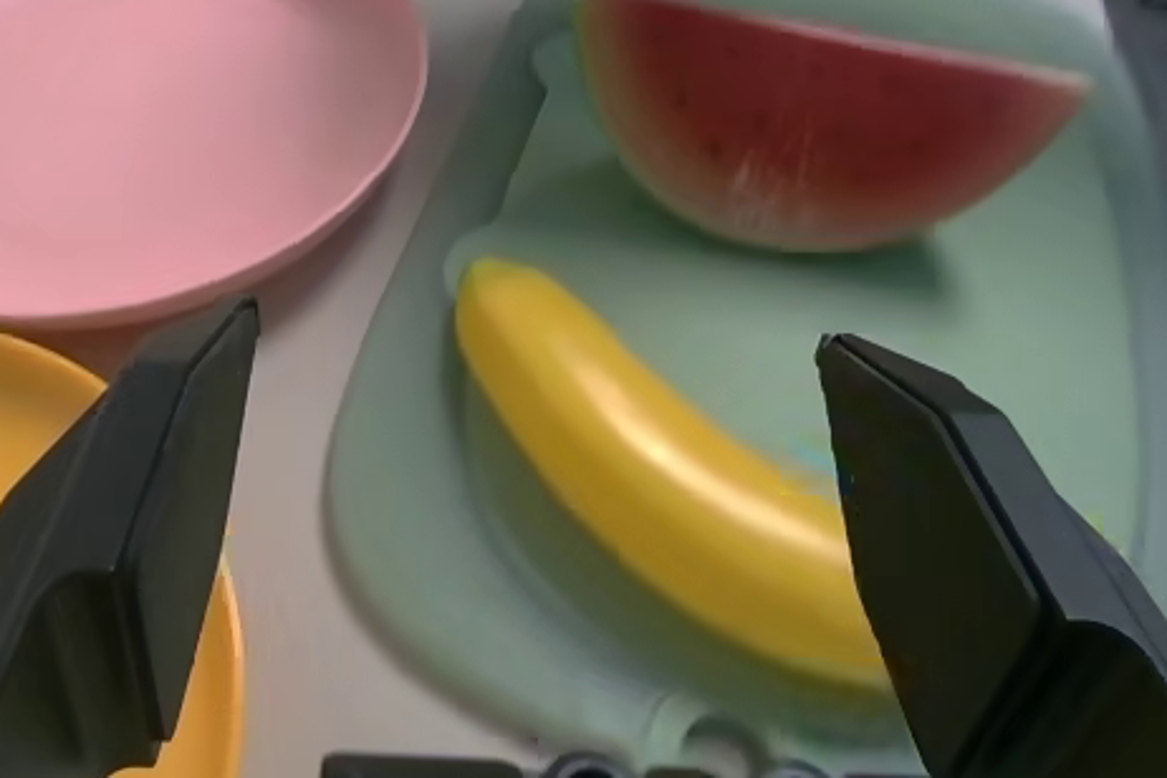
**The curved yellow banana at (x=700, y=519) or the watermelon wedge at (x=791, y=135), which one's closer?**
the curved yellow banana

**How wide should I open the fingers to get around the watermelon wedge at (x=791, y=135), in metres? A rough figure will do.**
~0.06 m

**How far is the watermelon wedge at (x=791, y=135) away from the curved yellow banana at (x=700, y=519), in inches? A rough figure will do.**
~5 in

